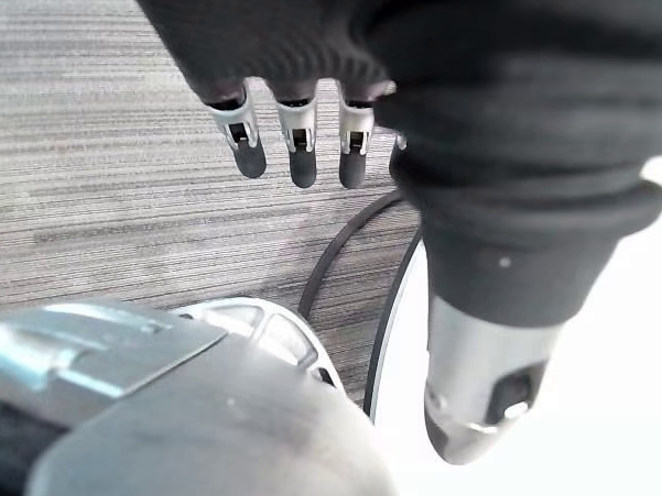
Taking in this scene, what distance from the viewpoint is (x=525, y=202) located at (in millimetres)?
47

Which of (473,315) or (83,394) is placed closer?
(473,315)

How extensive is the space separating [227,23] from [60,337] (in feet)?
0.466

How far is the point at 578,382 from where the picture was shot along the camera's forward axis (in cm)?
17.1

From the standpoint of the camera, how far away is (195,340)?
16.2cm

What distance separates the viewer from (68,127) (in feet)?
0.501

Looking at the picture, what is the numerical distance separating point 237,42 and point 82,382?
0.415 feet

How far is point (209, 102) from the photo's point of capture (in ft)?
0.381

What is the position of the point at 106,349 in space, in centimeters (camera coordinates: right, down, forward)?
(-9.5, 4.3, 14.1)

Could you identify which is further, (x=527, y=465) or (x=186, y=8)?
(x=527, y=465)

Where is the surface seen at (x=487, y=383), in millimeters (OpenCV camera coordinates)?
(31, 27, 65)

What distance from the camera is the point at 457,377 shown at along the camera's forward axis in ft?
0.220

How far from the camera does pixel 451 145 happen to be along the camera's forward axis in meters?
0.049

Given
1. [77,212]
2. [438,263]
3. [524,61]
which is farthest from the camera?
[77,212]

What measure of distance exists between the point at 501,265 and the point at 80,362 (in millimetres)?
153

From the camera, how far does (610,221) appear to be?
0.049 meters

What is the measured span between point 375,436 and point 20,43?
22.8cm

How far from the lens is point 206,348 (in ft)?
0.543

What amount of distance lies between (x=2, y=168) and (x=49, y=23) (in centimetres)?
6.8

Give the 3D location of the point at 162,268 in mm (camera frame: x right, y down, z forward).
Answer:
(-81, 10, 162)

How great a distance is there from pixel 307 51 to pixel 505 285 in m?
0.063

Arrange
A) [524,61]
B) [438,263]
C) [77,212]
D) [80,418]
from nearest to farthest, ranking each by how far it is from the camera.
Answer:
[524,61] < [438,263] < [80,418] < [77,212]

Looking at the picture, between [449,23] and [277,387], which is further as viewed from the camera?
[277,387]
